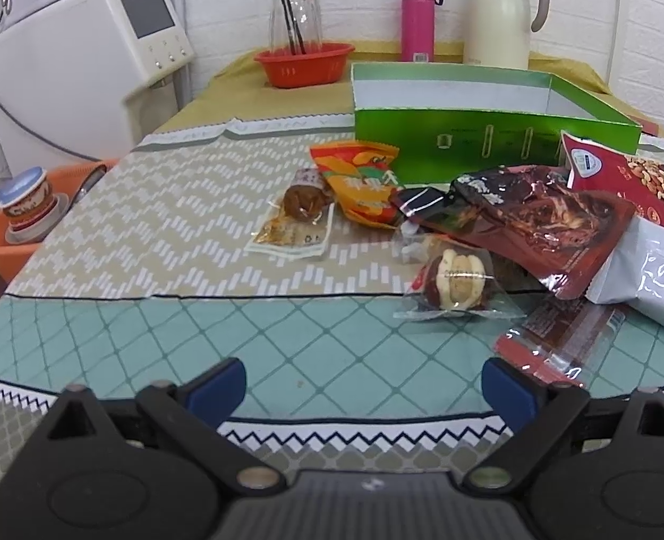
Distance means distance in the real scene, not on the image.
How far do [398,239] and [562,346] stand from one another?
0.13 m

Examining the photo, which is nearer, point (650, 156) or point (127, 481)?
point (127, 481)

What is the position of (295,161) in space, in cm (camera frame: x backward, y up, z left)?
(-38.1, 10.6, 3.7)

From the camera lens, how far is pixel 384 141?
0.995ft

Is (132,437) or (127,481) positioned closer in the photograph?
(127,481)

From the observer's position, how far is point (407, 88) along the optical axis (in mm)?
460

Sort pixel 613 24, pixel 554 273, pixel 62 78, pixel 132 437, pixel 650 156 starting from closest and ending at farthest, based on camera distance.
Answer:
pixel 132 437 < pixel 554 273 < pixel 650 156 < pixel 62 78 < pixel 613 24

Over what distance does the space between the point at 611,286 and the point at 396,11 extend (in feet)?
2.35

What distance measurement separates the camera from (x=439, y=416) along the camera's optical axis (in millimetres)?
166

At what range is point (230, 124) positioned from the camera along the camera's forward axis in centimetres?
48.3

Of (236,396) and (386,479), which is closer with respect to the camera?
(386,479)

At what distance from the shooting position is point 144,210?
336 mm

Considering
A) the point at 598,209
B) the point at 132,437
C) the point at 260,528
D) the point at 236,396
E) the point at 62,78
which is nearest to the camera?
the point at 260,528

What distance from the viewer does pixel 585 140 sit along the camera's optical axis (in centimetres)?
25.6

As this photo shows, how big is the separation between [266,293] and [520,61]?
2.182 ft

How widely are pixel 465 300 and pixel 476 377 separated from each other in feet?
0.13

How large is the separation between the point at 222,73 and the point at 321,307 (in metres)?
0.72

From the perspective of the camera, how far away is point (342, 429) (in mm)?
166

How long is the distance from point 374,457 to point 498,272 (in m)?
0.14

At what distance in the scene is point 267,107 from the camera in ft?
1.80

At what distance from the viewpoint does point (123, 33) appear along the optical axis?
1.668 feet

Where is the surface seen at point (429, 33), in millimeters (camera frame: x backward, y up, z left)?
(-631, 446, -172)

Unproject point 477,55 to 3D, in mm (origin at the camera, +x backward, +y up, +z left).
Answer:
(-623, 401, -261)
